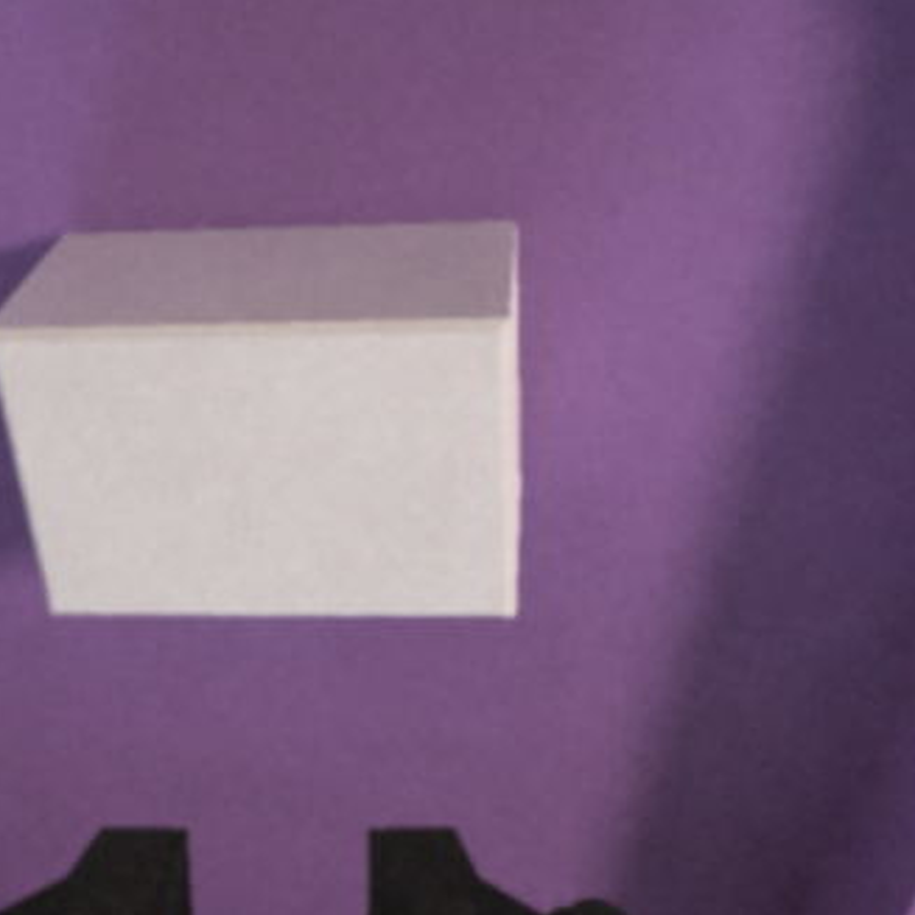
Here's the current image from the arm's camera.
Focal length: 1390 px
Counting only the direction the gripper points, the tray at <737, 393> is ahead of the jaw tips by 9 cm.
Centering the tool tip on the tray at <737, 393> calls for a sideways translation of 7 cm right.
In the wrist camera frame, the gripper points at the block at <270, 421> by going up.
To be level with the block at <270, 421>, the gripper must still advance 5 cm.
